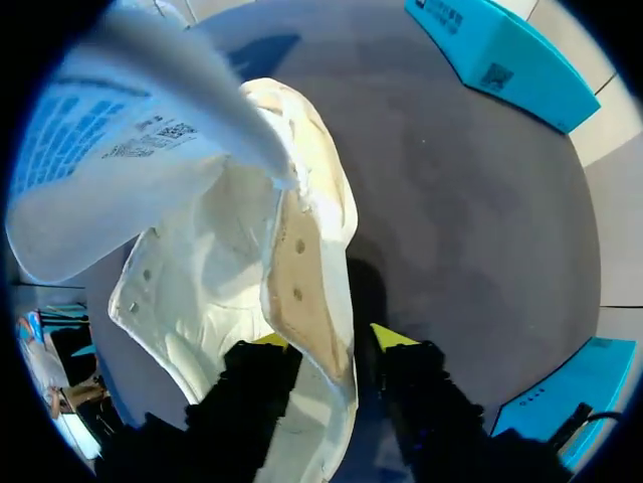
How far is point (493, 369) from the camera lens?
0.470 feet

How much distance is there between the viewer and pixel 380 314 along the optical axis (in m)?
0.15

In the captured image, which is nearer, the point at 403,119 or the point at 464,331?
the point at 464,331

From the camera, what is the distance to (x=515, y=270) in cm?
15.5

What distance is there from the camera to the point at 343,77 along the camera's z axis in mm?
186

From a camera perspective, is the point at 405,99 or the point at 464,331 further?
the point at 405,99

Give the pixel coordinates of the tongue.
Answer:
(111, 171)

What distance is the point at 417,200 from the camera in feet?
0.54

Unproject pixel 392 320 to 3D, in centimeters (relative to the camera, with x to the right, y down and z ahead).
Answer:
(4.4, 5.7, 15.4)

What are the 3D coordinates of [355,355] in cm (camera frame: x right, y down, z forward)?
(1.5, 8.4, 15.0)

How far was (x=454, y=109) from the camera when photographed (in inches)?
7.04

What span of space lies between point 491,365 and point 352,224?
0.651 ft

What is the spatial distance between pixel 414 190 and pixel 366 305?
10.3 cm

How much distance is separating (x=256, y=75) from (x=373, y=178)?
0.21m

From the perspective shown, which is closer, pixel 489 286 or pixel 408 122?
pixel 489 286

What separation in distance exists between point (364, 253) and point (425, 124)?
14.8 centimetres

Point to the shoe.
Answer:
(230,262)

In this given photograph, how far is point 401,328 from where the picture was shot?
0.15 metres

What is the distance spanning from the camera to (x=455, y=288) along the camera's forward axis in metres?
0.16
